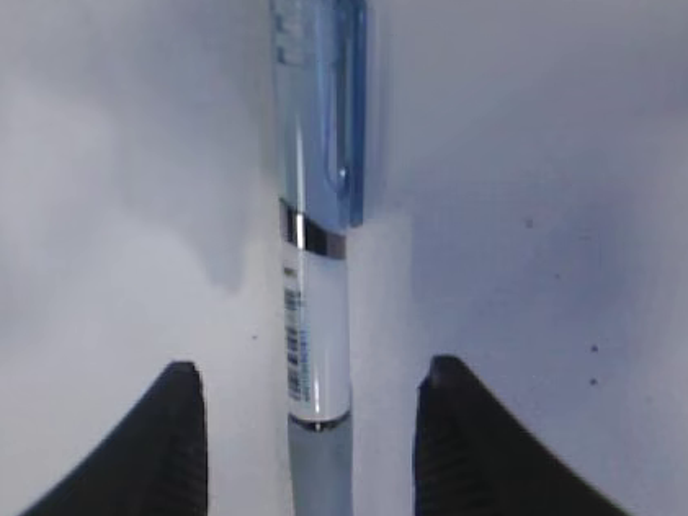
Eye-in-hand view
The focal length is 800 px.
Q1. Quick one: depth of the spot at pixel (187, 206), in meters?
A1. 0.15 metres

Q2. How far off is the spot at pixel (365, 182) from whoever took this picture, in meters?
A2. 0.14 metres

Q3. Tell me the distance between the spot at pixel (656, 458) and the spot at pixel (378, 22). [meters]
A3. 0.10 metres

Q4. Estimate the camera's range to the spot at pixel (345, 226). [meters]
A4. 0.14 metres

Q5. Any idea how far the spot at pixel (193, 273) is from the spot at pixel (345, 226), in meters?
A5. 0.03 metres

